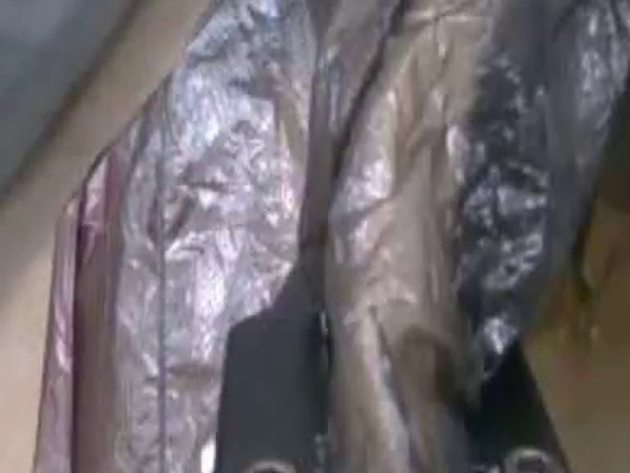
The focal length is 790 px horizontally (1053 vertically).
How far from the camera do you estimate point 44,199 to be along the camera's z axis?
0.680 m

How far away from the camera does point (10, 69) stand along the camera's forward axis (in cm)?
58.0

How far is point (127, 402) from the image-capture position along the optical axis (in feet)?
0.492

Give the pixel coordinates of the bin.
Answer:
(484, 2)

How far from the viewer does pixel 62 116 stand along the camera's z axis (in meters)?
0.753

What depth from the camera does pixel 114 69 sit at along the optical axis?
803 millimetres

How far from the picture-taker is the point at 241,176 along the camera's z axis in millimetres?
156

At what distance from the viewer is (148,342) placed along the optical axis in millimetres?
154
